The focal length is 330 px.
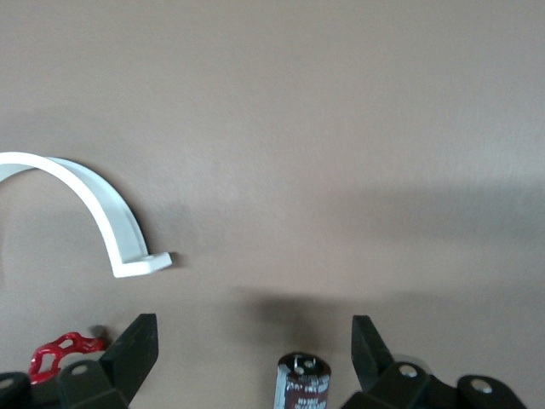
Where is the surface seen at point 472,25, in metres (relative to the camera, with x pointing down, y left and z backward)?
(-0.099, -0.107, -0.177)

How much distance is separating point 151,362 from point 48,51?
0.22 meters

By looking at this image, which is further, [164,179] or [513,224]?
[164,179]

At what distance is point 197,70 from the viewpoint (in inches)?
8.08

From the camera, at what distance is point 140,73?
21.2 centimetres

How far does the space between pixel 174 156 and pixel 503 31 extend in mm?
199

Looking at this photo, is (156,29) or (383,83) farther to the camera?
(156,29)

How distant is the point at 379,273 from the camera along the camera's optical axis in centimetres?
19.1

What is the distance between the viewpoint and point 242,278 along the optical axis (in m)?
0.21

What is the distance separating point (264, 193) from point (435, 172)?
0.323 ft

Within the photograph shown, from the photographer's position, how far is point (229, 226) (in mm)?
206

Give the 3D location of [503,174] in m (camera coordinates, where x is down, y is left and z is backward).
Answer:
(-0.018, -0.124, -0.178)

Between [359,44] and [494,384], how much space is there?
0.567 feet

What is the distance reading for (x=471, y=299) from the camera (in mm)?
183

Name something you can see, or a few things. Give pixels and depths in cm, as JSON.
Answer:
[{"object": "white curved clip", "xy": [94, 205], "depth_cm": 19.5}, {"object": "electrolytic capacitor", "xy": [303, 383], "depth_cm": 17.2}]

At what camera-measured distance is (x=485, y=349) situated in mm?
183

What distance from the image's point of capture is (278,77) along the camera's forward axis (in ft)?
0.65
